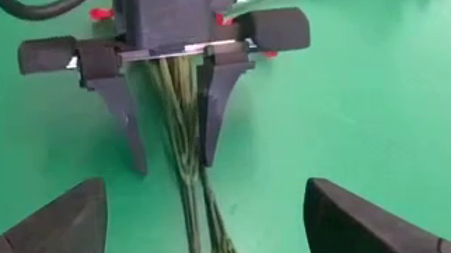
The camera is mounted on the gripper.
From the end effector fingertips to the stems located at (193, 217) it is 19.7 centimeters.
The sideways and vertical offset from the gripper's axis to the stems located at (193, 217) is 0.8 centimeters to the right and 11.0 centimeters down.
